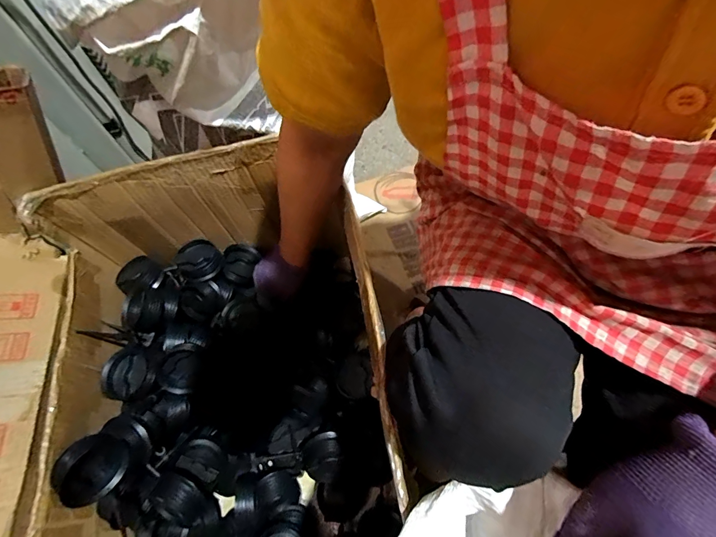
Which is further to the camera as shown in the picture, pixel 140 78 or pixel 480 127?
pixel 140 78

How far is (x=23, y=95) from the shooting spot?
1.325 feet

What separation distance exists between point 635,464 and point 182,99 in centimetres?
51.3

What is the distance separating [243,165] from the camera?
1.685ft

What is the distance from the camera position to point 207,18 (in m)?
0.34

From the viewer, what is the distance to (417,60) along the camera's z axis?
18.6 cm

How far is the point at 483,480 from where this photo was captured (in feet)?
0.76

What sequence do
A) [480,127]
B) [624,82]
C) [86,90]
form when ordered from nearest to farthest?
[624,82]
[480,127]
[86,90]

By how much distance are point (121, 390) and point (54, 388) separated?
0.10 m

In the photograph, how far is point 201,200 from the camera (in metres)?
0.56

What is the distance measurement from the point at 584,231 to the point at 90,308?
2.060ft

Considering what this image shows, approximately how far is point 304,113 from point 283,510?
21.71 inches

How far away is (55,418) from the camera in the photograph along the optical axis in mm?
436

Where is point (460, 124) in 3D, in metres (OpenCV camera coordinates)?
(0.062, -0.087, 0.217)

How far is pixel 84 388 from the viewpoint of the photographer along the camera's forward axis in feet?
1.62

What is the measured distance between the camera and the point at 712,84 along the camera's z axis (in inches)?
5.17

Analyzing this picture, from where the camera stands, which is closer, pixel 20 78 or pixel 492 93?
pixel 492 93

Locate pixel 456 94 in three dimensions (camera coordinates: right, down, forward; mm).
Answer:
(54, -96, 197)

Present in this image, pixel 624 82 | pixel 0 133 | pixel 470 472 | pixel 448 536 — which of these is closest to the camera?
pixel 624 82

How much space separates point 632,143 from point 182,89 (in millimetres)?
420

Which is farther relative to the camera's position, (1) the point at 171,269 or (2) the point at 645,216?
(1) the point at 171,269

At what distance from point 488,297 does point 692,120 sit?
5.72 inches

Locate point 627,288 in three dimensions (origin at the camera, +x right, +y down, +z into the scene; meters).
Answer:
(0.194, 0.014, 0.257)
